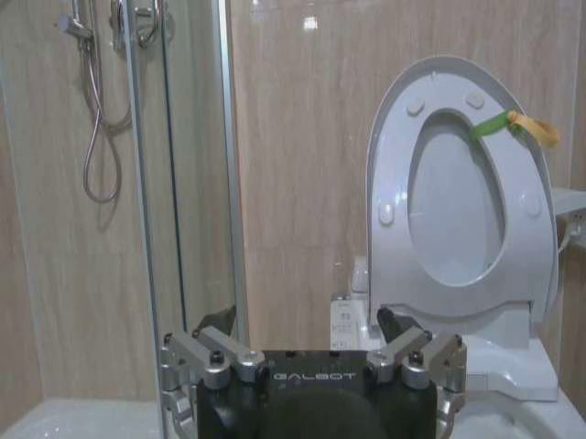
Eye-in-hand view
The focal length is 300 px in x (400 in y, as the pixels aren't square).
[request] is the raised lid at column 457, row 210 more distant from the lens than the point at column 31, row 411
(yes/no)
[reply] No.
[request] is the point at column 334, row 173 more distant from the lens than the point at column 485, row 251
(yes/no)
[reply] Yes.
[request] How far into the scene is the point at column 55, row 361, counting from the camera? Answer in centimeters. Just the number.
[reply] 112.9
[request] What is the Euclidean distance between the point at column 108, row 317 and the raised lid at column 457, row 210? Answer in centimeters. Just the number.
[reply] 119.7
[request] How far from the camera would you say the point at column 108, row 317 is? Answer in centimeters. Just the number.
[reply] 111.4
[request] Say the depth of the point at column 214, row 178. Answer in centimeters. Just the number.
[reply] 97.5
[request] Depth reading at the point at column 88, row 266? Answer in centimeters. Just the number.
[reply] 110.6
